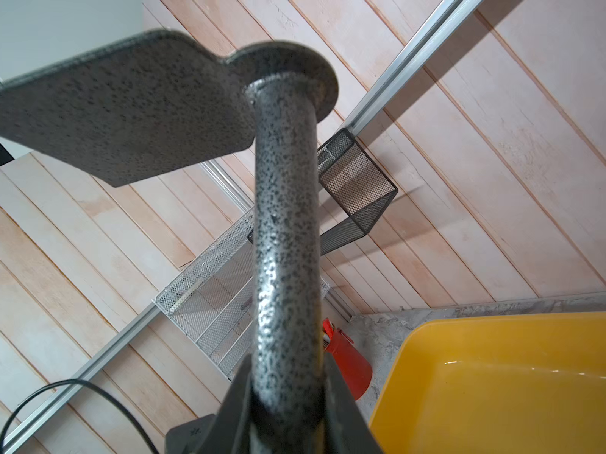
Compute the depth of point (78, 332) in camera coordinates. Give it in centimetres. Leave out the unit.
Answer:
55.0
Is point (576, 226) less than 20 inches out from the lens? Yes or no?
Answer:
Yes
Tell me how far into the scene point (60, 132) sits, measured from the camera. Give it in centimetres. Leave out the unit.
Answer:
9.4
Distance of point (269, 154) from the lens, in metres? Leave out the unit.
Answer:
0.086
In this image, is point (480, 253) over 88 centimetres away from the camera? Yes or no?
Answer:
No
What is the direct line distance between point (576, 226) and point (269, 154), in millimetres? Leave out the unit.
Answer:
460
